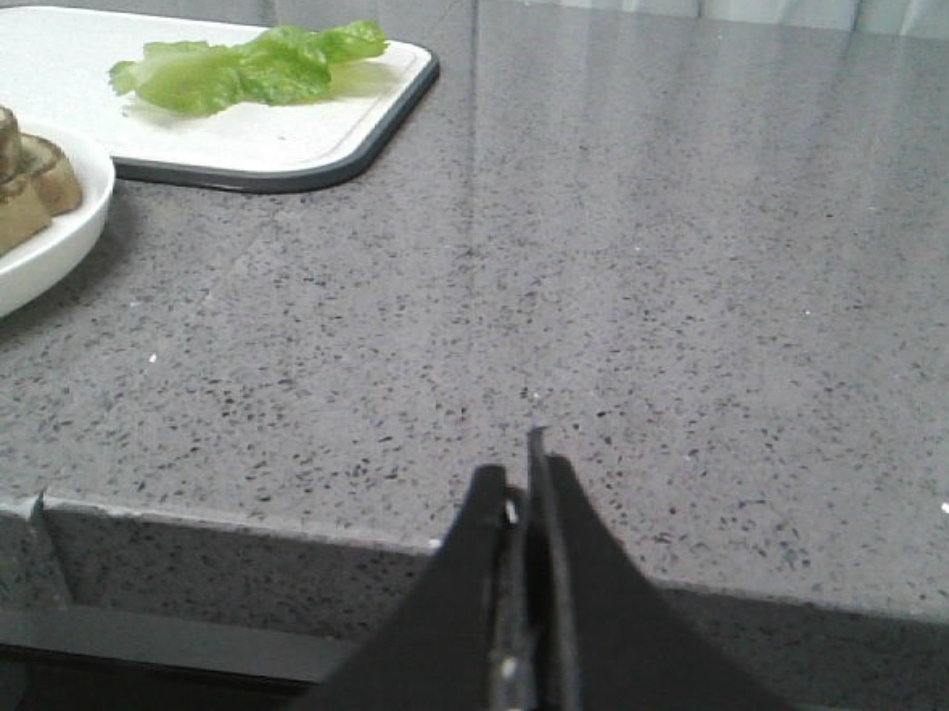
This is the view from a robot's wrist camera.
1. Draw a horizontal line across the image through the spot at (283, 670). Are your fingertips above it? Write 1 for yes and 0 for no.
1.
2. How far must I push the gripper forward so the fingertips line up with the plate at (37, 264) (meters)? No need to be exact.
That'd be 0.14 meters.
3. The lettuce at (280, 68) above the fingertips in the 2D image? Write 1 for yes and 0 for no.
1.
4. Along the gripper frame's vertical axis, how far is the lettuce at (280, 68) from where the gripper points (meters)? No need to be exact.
Shift 0.04 meters up.
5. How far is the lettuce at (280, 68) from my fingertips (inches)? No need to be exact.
Approximately 15 inches.
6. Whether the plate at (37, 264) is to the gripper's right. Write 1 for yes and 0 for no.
0
